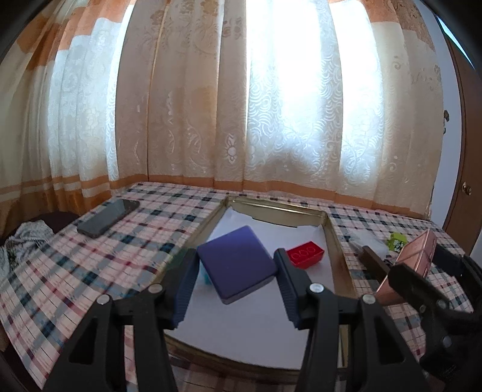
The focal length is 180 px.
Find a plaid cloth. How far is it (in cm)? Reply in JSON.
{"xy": [99, 267], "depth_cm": 20.7}
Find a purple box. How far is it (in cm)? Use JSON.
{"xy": [238, 264], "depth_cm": 10.4}
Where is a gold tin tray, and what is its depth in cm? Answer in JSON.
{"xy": [275, 213], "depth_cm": 35.4}
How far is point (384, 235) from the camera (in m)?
0.343
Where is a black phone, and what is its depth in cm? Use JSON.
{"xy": [98, 225], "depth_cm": 29.4}
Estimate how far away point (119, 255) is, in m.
0.241
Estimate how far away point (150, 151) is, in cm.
51.6
